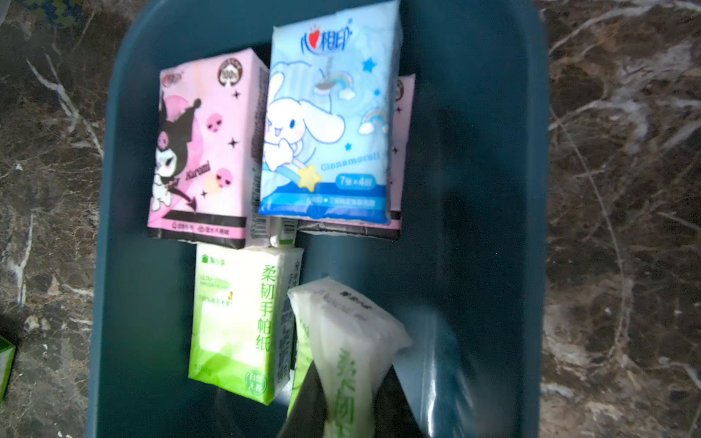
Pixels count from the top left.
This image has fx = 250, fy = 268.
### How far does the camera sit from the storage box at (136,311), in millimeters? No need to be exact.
Approximately 113 millimeters.

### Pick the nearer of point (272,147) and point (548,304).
Point (272,147).

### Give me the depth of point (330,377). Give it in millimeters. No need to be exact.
Approximately 79 millimeters.

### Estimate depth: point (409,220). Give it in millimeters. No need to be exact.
Approximately 141 millimeters.

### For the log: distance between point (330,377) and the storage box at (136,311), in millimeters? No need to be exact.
Approximately 98 millimeters.

